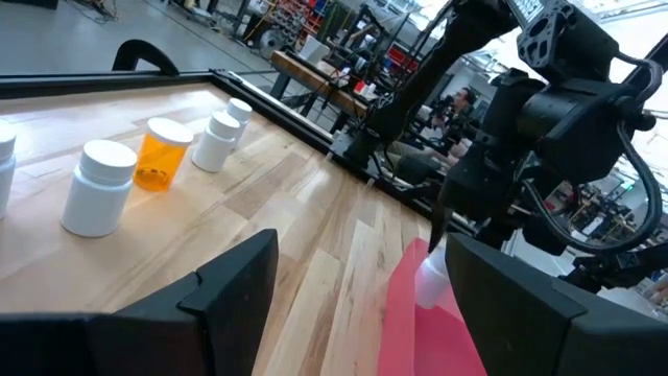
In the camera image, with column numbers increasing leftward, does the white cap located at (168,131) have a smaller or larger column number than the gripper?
larger

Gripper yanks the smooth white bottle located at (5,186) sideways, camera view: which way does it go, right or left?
right

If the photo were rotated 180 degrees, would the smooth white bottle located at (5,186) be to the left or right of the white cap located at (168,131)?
right

